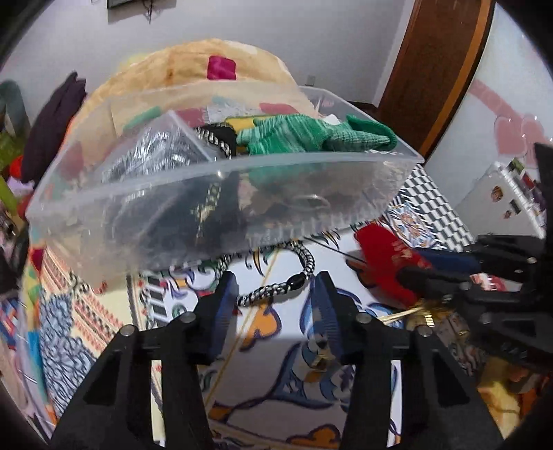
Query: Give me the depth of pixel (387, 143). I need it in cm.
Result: 12.9
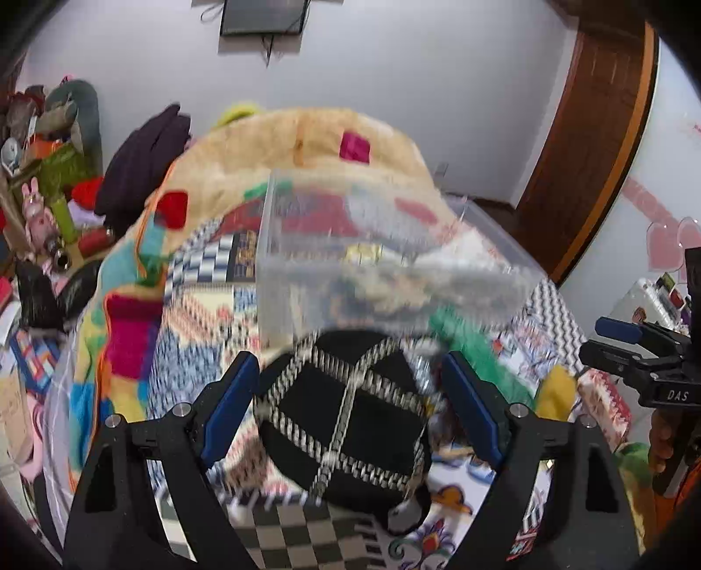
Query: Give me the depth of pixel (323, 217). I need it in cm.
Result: 33.2
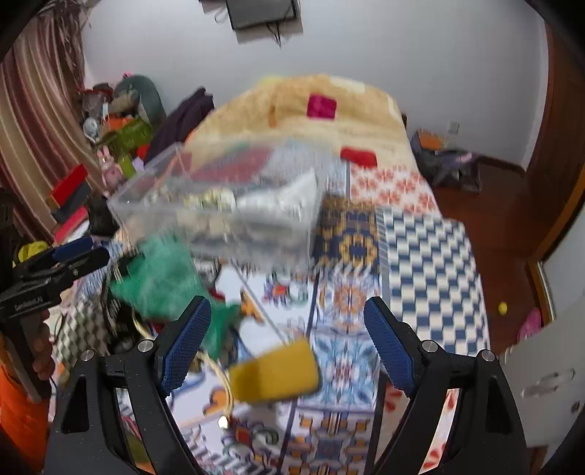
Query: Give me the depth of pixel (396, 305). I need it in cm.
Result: 19.3
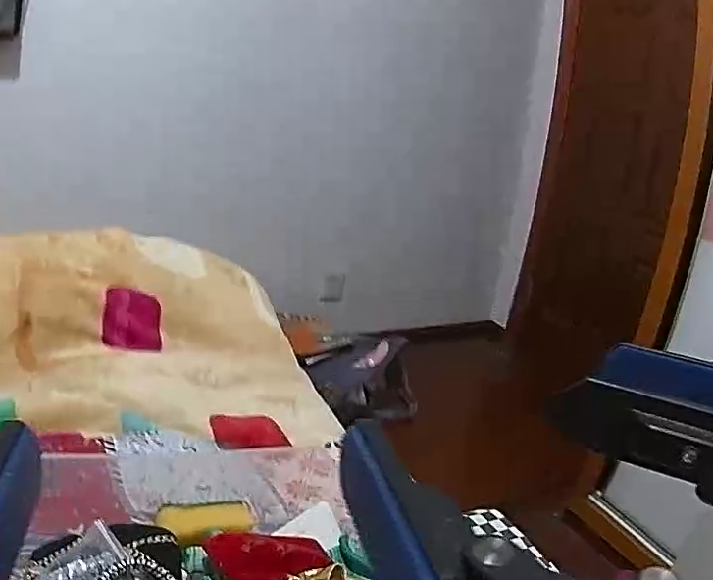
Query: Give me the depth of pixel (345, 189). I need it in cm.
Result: 192.0
